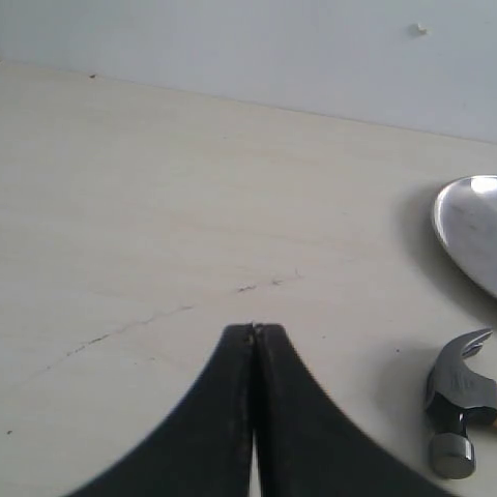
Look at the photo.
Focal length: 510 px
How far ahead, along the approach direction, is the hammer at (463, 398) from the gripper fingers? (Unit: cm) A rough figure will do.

14

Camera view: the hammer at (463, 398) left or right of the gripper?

right

